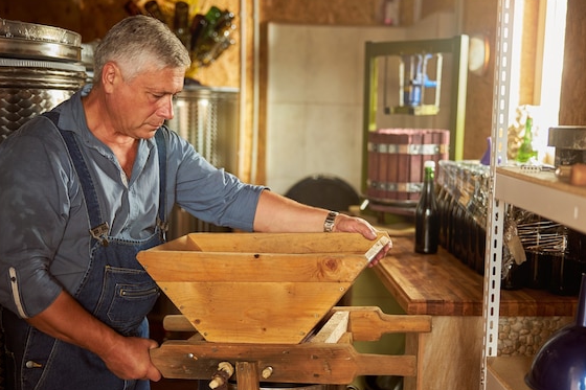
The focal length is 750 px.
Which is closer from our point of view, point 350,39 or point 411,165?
point 411,165

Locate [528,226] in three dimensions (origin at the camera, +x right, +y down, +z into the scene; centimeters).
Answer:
(70, 9, 225)

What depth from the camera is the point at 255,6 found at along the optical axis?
20.9ft

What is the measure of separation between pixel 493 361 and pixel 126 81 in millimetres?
1199

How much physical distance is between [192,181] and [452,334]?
95cm

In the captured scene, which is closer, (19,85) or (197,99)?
(19,85)

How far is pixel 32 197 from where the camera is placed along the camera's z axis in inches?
74.7

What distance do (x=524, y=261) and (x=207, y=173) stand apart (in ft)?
3.39

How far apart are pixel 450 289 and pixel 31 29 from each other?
1542 millimetres

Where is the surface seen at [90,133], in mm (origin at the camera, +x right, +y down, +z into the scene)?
(-555, -169, 2063)

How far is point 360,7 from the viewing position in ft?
21.1

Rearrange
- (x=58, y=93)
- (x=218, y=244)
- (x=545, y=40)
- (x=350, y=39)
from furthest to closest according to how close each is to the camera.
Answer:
(x=350, y=39) > (x=545, y=40) > (x=58, y=93) > (x=218, y=244)

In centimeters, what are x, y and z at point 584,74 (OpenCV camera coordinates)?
(95, -39, 247)

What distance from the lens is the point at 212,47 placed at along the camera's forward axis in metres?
5.76

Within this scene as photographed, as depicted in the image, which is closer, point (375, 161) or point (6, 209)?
point (6, 209)

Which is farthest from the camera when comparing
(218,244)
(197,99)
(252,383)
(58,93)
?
(197,99)

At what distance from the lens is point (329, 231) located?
227 centimetres

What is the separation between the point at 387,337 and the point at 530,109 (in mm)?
1286

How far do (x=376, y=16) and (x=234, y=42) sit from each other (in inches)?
48.3

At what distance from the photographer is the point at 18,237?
1.87 m

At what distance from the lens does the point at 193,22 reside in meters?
5.52

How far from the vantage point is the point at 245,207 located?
95.3 inches

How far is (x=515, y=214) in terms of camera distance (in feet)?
7.39
